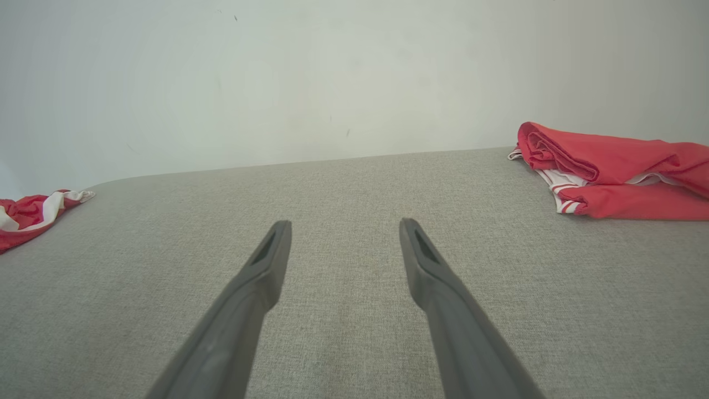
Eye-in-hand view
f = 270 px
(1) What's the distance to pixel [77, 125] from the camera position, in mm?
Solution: Roughly 687 millimeters
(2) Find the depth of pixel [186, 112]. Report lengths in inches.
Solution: Roughly 24.8 inches
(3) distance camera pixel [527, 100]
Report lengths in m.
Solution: Roughly 0.521 meters
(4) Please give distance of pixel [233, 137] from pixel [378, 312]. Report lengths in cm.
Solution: Roughly 60.7 centimeters
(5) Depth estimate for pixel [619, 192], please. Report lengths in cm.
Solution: Roughly 23.8 centimeters
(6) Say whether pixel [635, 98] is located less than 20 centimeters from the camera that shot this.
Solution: No
